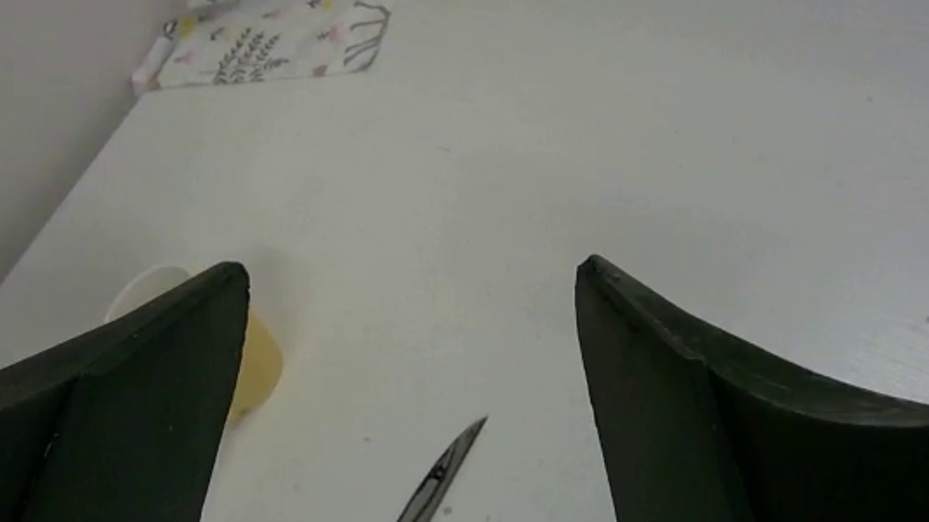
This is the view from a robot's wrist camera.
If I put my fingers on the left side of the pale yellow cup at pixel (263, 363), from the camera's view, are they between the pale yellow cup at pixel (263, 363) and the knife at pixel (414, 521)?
No.

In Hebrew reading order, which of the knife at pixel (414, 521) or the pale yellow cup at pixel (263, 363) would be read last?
The pale yellow cup.

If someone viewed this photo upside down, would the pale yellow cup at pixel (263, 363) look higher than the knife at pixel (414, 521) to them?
No.

